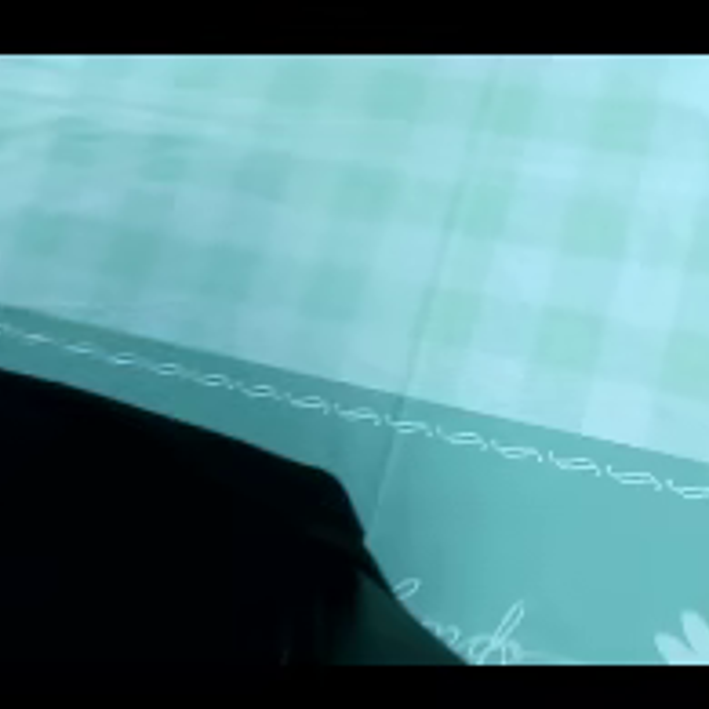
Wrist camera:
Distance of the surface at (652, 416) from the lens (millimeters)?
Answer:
Close to 546 millimeters.
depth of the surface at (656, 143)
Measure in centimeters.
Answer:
Depth: 60.3 centimeters.
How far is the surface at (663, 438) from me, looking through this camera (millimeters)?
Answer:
I'd say 539 millimeters.
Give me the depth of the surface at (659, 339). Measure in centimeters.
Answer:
I'd estimate 56.1 centimeters.
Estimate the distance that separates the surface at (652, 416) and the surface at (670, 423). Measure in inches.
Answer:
Around 0.5 inches, point to point.
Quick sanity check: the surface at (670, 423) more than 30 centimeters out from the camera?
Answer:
yes
